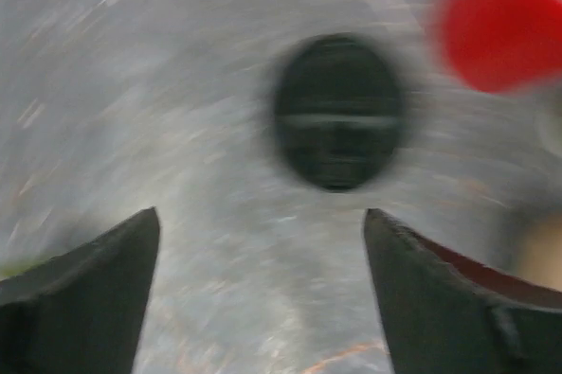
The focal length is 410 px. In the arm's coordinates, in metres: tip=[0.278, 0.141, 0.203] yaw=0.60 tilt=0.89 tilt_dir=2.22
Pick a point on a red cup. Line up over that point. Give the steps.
Red cup: at (516, 39)
Where the gripper would land: (276, 190)
Offset right in the picture ≈ 0.134 m
Offset up in the picture ≈ 0.090 m
Picture right, in the arm's axes = (cos(yaw), sin(yaw)) = (cos(0.60), sin(0.60)) = (0.825, 0.565)
Picture up, in the arm's axes = (-sin(yaw), cos(yaw)) = (-0.565, 0.825)
Move = offset right × picture right + offset up × picture up = 0.134 × (0.825, 0.565) + 0.090 × (-0.565, 0.825) = (0.060, 0.150) m
New position = tip + move = (0.278, 0.141) + (0.060, 0.150) = (0.338, 0.291) m
Distance to move = √(0.060² + 0.150²) = 0.162 m
Already lined up (within 0.02 m)? 0.162 ≥ 0.02, so no
